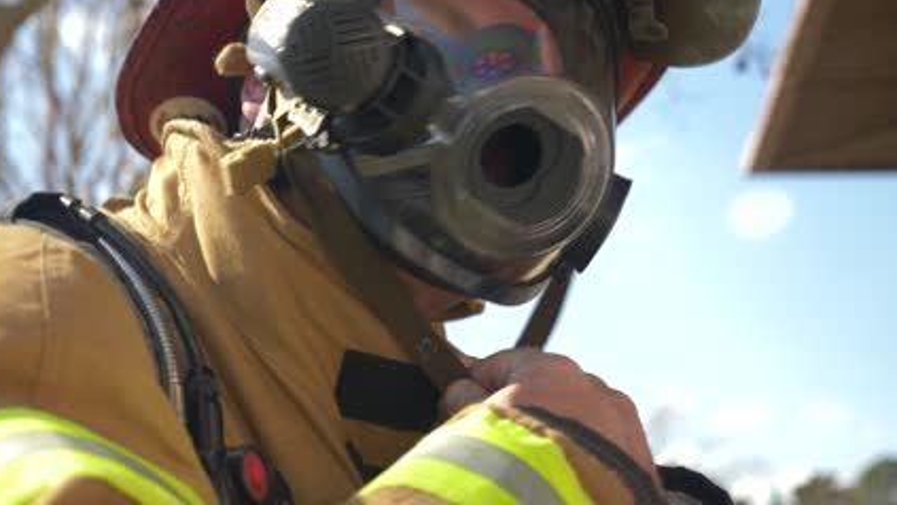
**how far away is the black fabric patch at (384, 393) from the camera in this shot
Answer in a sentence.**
I'd estimate 1.093 m.

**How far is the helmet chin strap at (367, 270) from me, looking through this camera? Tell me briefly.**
Estimated at 1.109 m.

